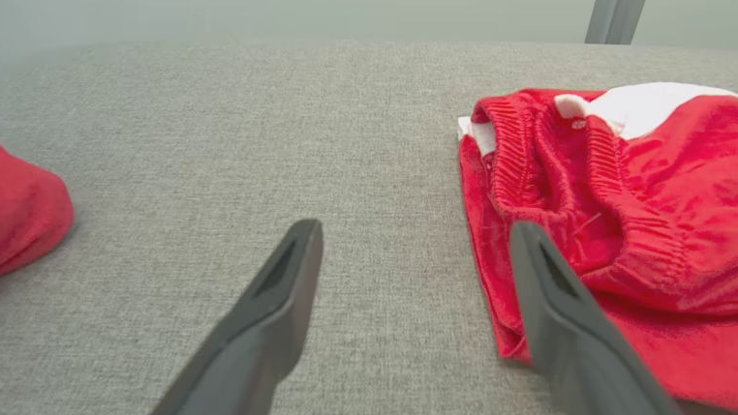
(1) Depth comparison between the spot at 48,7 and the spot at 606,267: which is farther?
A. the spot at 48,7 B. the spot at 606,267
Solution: A.
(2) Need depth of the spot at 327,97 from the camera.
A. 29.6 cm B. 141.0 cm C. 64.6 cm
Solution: A.
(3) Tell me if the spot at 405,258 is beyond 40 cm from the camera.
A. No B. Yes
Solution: A.
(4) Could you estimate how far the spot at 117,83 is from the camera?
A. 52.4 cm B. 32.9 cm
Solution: B.
